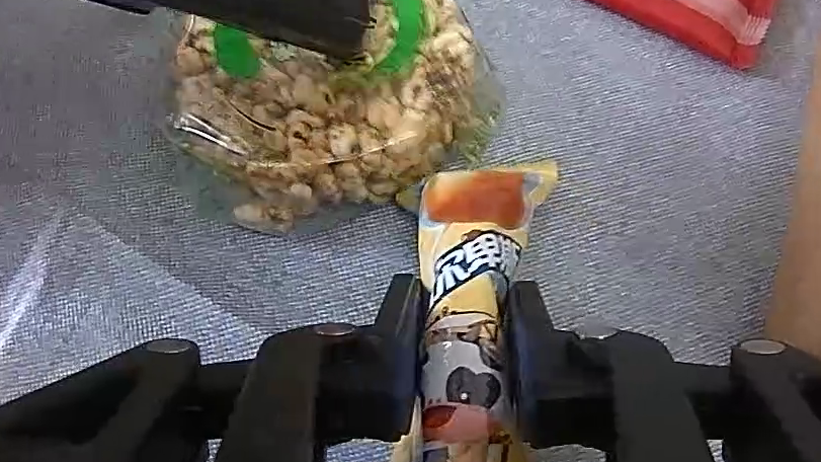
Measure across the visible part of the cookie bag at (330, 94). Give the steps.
Real size ≈ 8.1 cm
Endpoints: (178, 146), (478, 45)
Size in the image = √((478 − 178)² + (146 − 45)²) = 317 px
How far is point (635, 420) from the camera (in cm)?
7.4
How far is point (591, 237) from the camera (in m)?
0.19
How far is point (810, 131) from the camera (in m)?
0.20
